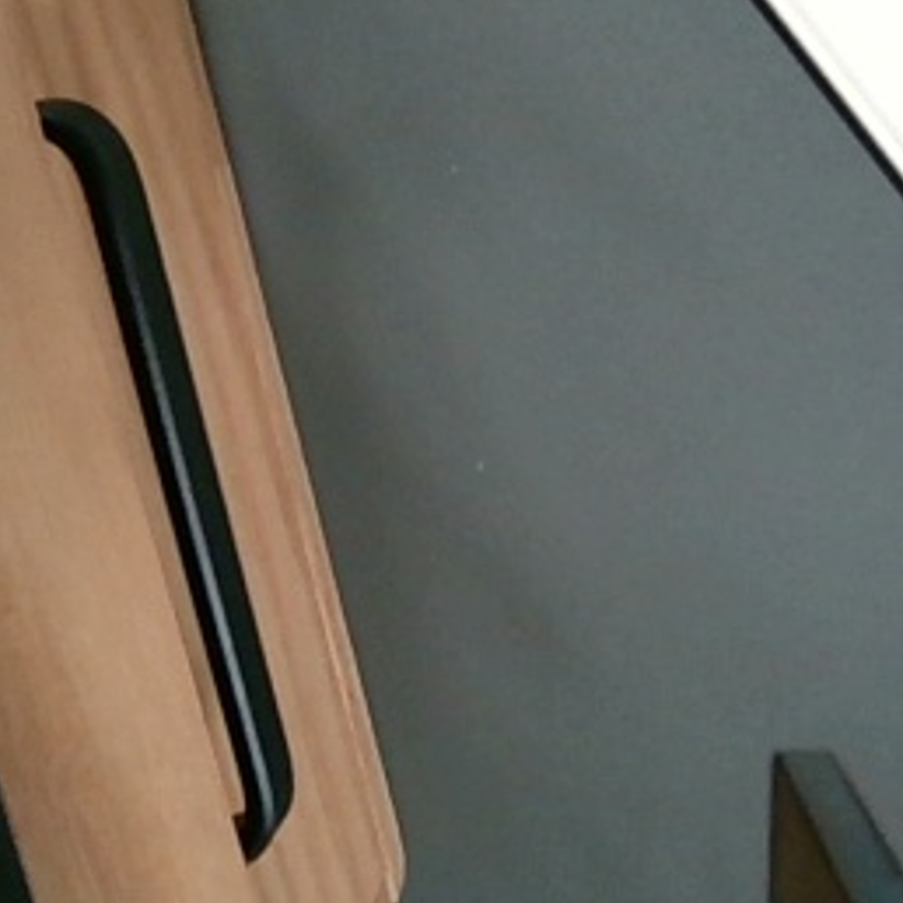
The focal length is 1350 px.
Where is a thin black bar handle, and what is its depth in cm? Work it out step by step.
Position in the image: (113, 183)
Opposite edges: (78, 104), (278, 826)
Span in pixels = √((278 - 78)² + (826 - 104)²) = 749 px
Physical span ≈ 15.8 cm
Distance from the camera = focal length · physical span / span in pixels = 1350 · 15.8 / 749 = 28.5 cm
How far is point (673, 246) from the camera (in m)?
0.37
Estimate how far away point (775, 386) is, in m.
0.37
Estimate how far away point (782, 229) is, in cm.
36.2
